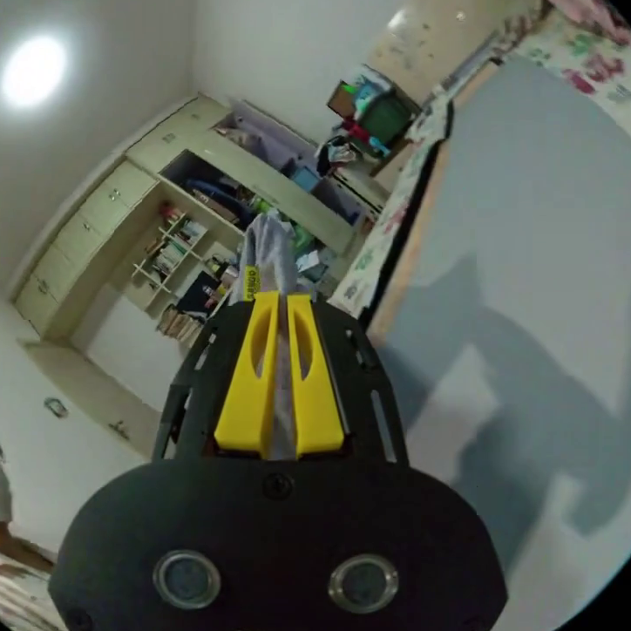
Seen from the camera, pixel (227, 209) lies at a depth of 3.30 m.
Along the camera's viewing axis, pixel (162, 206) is 3.38 m out.
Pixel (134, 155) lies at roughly 2.57 m from the camera.
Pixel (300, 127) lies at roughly 3.15 m from the camera.
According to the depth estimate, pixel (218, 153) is 3.09 m from the camera.
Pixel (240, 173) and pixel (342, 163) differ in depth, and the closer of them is pixel (342, 163).
